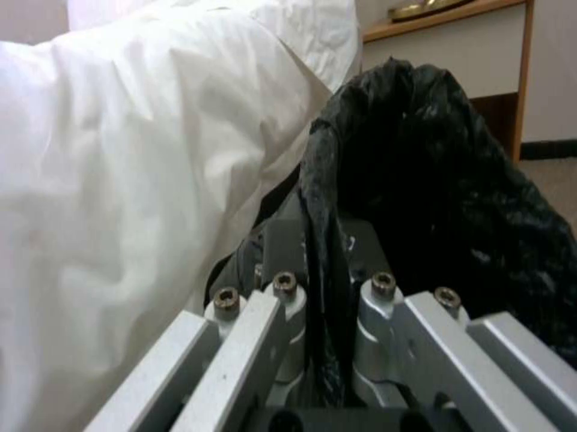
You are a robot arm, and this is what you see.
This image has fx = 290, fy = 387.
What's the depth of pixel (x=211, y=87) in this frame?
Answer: The camera is 364 millimeters from pixel (x=211, y=87).
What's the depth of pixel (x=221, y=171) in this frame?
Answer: The camera is 348 millimeters from pixel (x=221, y=171).
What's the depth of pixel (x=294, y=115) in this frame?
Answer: The camera is 522 millimeters from pixel (x=294, y=115).
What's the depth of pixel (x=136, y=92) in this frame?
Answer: The camera is 288 millimeters from pixel (x=136, y=92).
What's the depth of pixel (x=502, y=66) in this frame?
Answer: The camera is 694 millimeters from pixel (x=502, y=66).
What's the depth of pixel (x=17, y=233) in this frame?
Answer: The camera is 199 millimeters from pixel (x=17, y=233).
